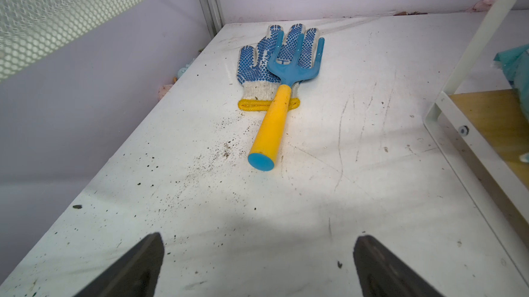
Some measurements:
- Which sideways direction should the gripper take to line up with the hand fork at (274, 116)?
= right
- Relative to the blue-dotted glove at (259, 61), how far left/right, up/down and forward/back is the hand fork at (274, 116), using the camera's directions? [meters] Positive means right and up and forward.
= +0.016, -0.086, -0.100
